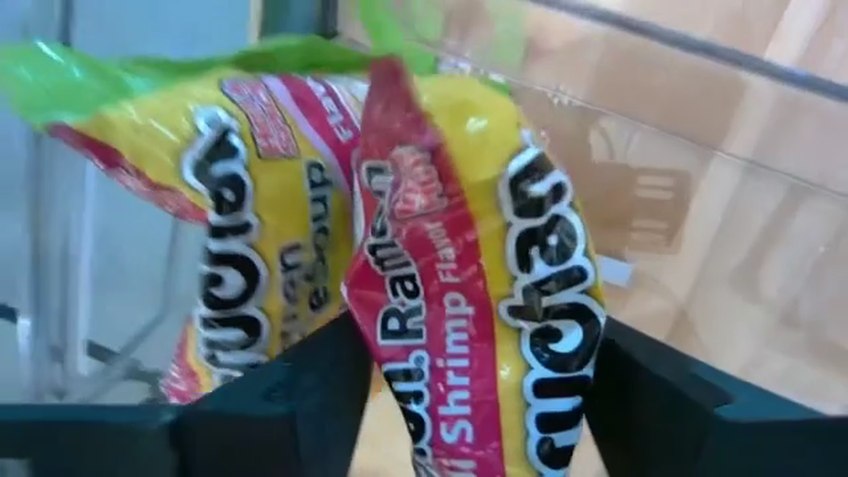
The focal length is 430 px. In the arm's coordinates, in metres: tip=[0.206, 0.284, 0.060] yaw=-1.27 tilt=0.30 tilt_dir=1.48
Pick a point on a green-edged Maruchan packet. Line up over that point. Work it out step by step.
Green-edged Maruchan packet: at (276, 199)
Going straight down, the gripper lands at: (467, 317)
Error right in the picture ≈ -0.036 m
Error up in the picture ≈ 0.033 m
Picture right, in the arm's axes = (cos(yaw), sin(yaw)) = (cos(-1.27), sin(-1.27)) = (0.296, -0.955)
Picture up, in the arm's axes = (-sin(yaw), cos(yaw)) = (0.955, 0.296)
Move = error right × picture right + error up × picture up = -0.036 × (0.296, -0.955) + 0.033 × (0.955, 0.296) = (0.021, 0.044) m
Goal = tip + move = (0.206, 0.284) + (0.021, 0.044) = (0.227, 0.328) m
Distance to move = √(0.021² + 0.044²) = 0.049 m
Already lined up (within 0.02 m)? 0.049 ≥ 0.02, so no
